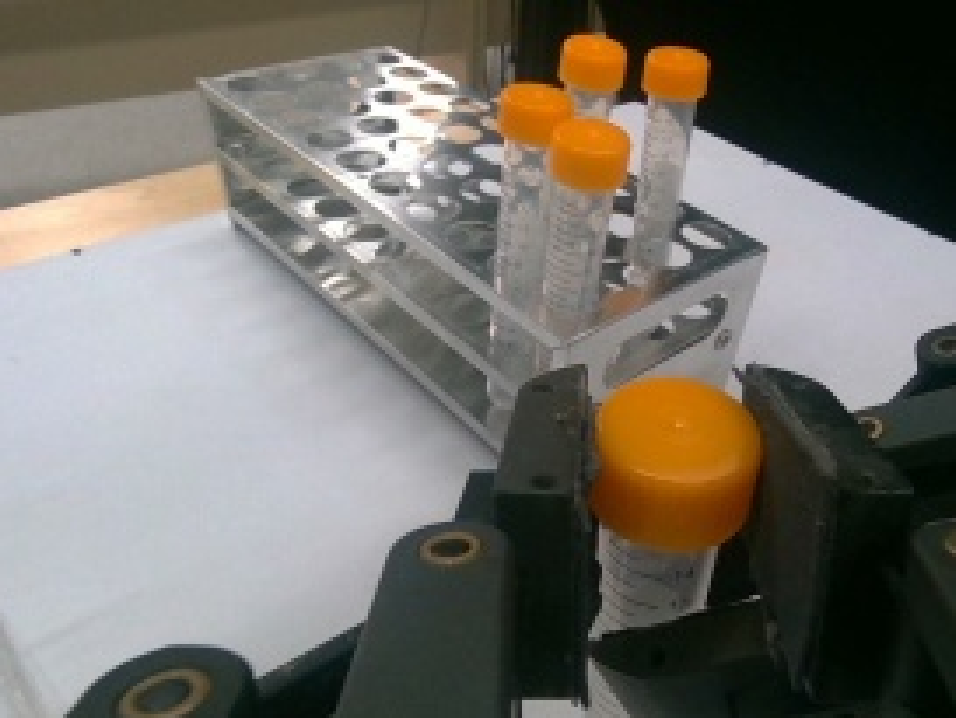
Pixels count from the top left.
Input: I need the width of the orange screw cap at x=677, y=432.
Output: ~18 mm
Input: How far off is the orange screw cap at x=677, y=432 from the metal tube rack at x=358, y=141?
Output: ~265 mm
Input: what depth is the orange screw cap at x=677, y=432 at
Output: ~88 mm
